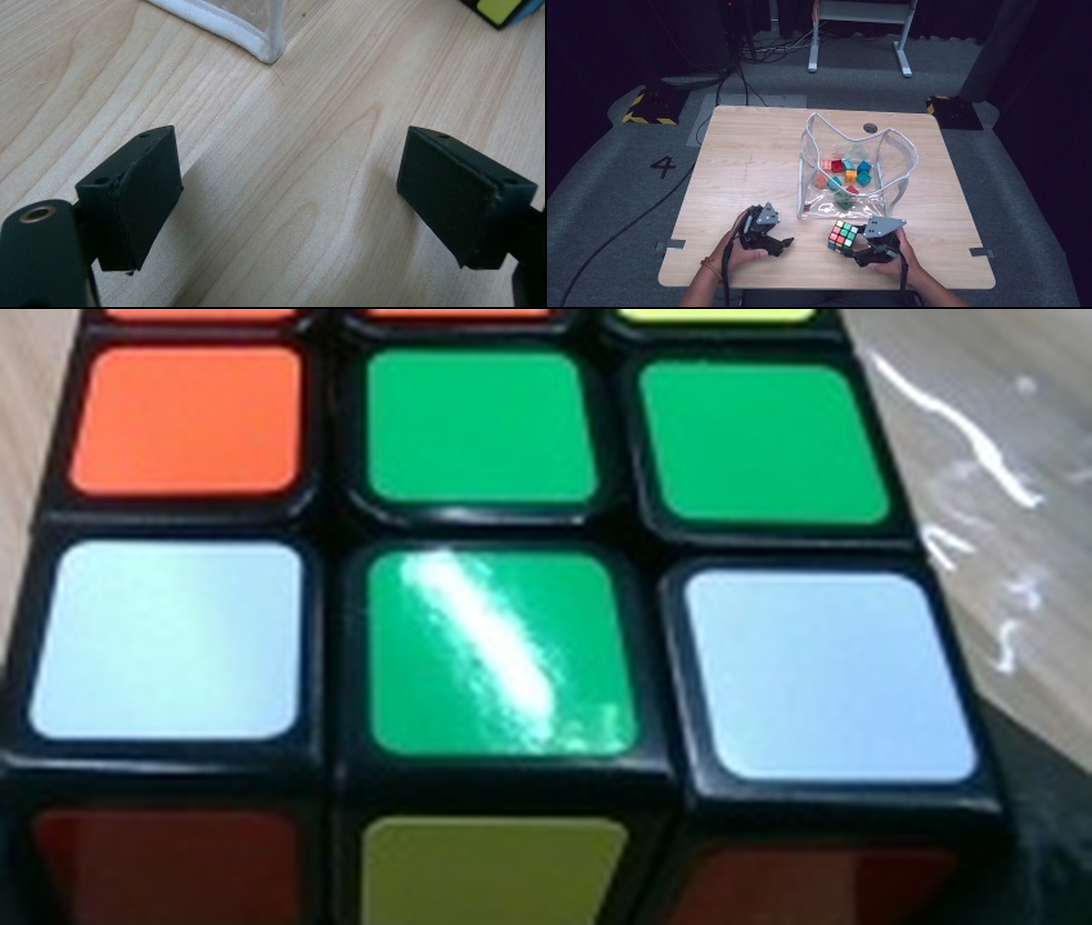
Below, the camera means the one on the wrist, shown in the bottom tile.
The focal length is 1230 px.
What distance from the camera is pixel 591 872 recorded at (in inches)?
2.77

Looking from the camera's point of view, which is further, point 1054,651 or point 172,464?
point 1054,651

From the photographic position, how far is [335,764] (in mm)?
65

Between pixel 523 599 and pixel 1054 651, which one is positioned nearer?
pixel 523 599

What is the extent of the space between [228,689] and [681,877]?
0.090 feet

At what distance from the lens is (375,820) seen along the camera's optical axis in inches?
2.58

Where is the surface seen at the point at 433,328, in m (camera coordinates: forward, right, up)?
(0.087, -0.008, 0.020)

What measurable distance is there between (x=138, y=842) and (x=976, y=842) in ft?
0.151

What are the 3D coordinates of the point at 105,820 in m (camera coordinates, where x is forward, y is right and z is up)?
(0.064, -0.024, -0.011)

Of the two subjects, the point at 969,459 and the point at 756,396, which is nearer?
the point at 756,396

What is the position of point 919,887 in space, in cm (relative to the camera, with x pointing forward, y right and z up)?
(7.4, 2.1, -1.6)

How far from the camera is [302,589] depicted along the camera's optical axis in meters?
0.072

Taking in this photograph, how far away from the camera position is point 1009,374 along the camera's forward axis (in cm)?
17.8

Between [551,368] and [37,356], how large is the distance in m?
0.105

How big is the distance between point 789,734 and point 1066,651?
93mm

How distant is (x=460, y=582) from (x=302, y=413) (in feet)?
0.057

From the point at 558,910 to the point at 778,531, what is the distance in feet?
0.088

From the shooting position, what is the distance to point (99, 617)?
0.069 metres

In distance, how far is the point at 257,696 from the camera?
0.218ft

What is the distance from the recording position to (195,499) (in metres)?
0.075

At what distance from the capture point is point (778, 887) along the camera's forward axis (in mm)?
73
